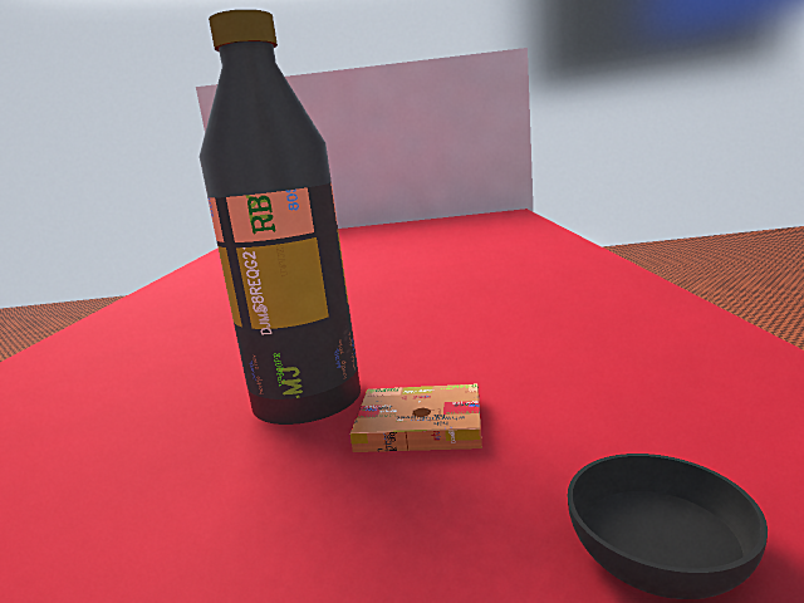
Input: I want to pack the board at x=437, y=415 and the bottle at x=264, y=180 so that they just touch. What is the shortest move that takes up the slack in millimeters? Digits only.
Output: 11
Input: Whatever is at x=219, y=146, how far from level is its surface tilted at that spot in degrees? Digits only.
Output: 65
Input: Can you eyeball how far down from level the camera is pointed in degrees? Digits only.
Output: 16
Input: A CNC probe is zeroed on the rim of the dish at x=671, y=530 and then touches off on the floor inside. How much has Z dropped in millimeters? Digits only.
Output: 12
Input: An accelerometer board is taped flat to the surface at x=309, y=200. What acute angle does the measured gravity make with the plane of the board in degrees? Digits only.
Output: 0
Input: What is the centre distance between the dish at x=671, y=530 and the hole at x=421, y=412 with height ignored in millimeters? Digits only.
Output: 114
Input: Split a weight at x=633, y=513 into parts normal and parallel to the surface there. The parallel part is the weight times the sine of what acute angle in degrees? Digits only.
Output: 0
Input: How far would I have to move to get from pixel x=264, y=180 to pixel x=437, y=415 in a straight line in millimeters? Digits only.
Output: 137
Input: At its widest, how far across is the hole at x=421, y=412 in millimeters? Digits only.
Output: 9
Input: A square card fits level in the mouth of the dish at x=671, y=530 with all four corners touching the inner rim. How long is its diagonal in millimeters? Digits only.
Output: 53
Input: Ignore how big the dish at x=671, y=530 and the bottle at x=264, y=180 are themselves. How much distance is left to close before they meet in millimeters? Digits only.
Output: 137
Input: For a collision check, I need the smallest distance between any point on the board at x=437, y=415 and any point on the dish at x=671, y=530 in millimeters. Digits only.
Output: 54
